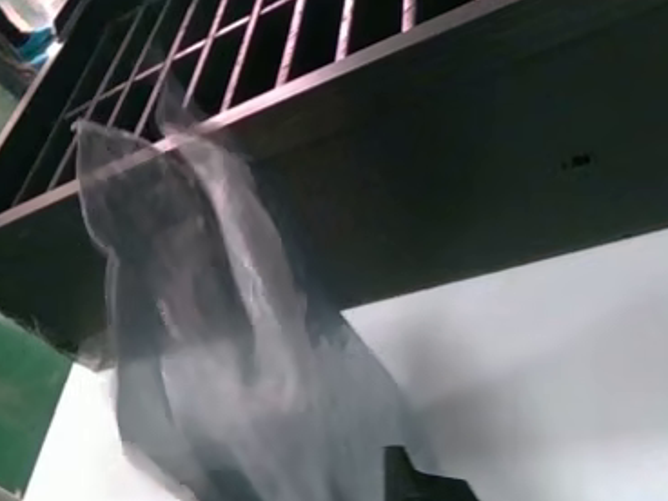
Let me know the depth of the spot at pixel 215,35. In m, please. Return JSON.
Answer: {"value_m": 0.472}
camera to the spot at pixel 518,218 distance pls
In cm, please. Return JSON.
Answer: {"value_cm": 36.6}
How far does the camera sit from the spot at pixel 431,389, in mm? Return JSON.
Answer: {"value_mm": 375}
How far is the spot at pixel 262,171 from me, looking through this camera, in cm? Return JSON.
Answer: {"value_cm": 35.0}
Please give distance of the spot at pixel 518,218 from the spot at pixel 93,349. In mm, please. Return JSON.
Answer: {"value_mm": 304}
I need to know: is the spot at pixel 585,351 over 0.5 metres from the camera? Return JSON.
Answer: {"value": false}
